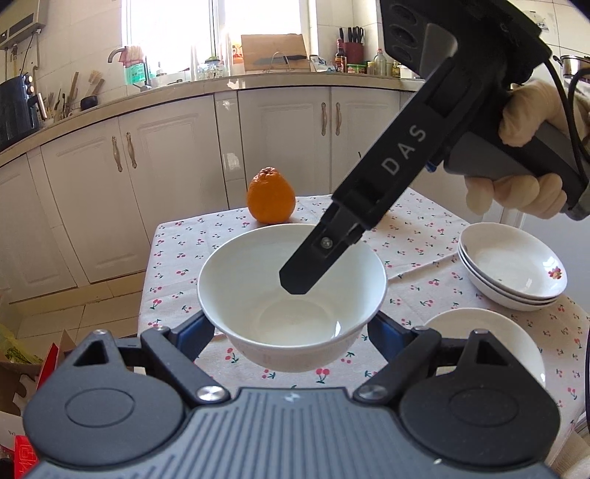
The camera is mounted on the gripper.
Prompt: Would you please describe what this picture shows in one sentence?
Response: A gripper holds a white bowl over a table with a red-patterned cloth in a kitchen, with an orange behind it, more white bowls to the right, and a gloved hand holding a black device marked "DAS".

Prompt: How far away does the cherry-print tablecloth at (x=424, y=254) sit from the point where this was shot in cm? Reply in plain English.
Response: The image puts the cherry-print tablecloth at (x=424, y=254) at a depth of 38.3 centimetres.

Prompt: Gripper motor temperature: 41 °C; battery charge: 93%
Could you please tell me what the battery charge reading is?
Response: The battery charge is 93%.

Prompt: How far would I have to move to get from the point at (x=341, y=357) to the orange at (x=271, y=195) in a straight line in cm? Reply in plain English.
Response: The distance from the point at (x=341, y=357) to the orange at (x=271, y=195) is 27.9 centimetres.

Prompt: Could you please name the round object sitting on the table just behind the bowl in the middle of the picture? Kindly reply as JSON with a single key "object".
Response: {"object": "orange"}

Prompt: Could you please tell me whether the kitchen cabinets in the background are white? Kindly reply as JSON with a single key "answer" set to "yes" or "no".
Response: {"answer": "yes"}

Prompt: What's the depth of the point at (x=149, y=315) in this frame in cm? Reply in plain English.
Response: The range from the camera to the point at (x=149, y=315) is 29.2 centimetres.

